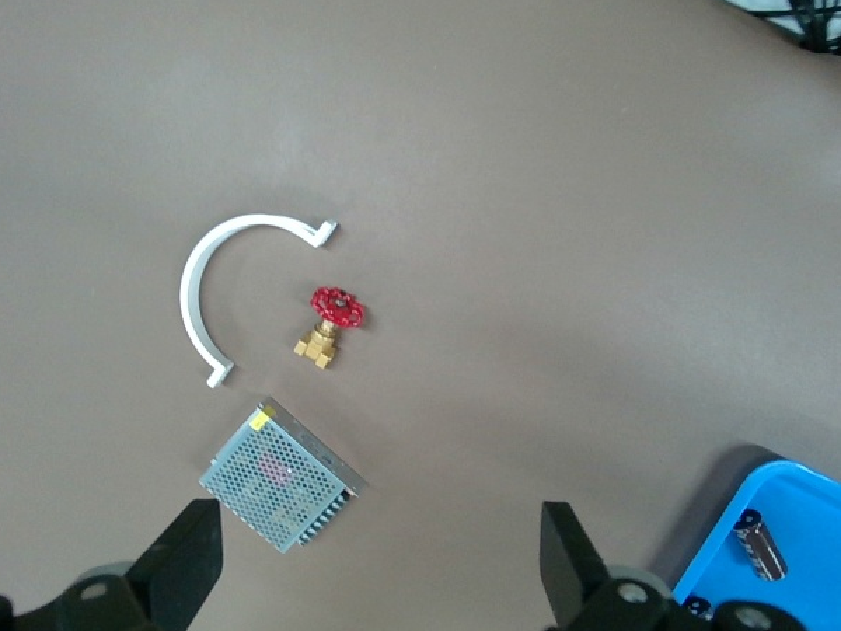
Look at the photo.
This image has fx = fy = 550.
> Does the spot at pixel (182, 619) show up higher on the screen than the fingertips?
No.
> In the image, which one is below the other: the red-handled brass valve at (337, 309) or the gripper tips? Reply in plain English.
In the image, the gripper tips are below the red-handled brass valve at (337, 309).
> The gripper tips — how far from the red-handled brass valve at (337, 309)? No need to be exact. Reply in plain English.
The Euclidean distance from the gripper fingertips to the red-handled brass valve at (337, 309) is 342 millimeters.
